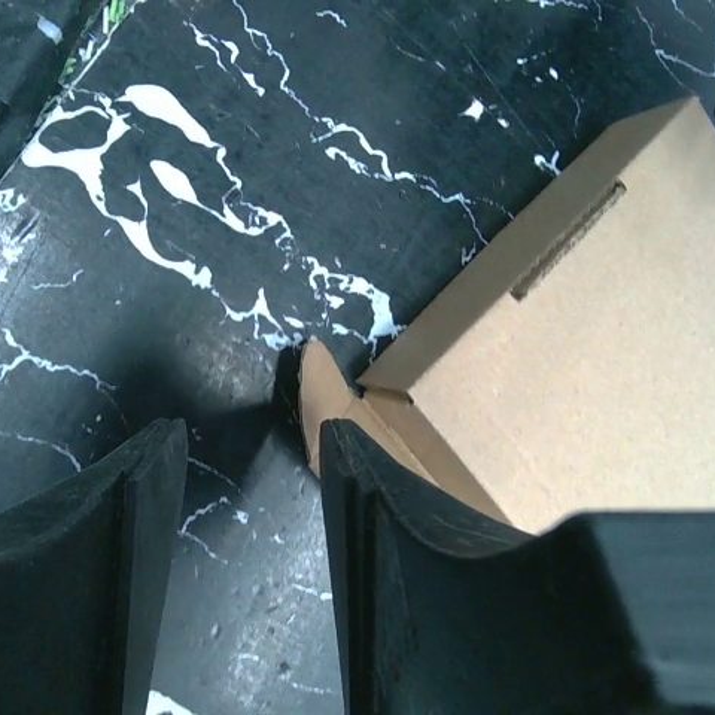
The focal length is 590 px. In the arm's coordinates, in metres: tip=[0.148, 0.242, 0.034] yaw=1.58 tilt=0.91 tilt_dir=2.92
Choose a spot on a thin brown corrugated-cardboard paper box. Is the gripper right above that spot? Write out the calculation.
Thin brown corrugated-cardboard paper box: pixel (574, 376)
Going straight down, the gripper lands at: (229, 421)
Offset right in the picture ≈ 0.089 m
Offset up in the picture ≈ 0.013 m
Picture right, in the arm's axes = (cos(yaw), sin(yaw)) = (cos(1.58), sin(1.58)) = (-0.009, 1.000)
Picture up, in the arm's axes = (-sin(yaw), cos(yaw)) = (-1.000, -0.009)
Move = offset right × picture right + offset up × picture up = 0.089 × (-0.009, 1.000) + 0.013 × (-1.000, -0.009) = (-0.014, 0.089) m
Target = tip + move = (0.148, 0.242) + (-0.014, 0.089) = (0.134, 0.331) m
Distance to move = √((-0.014)² + 0.089²) = 0.090 m
Lined up (within 0.02 m)? 0.090 ≥ 0.02, so no
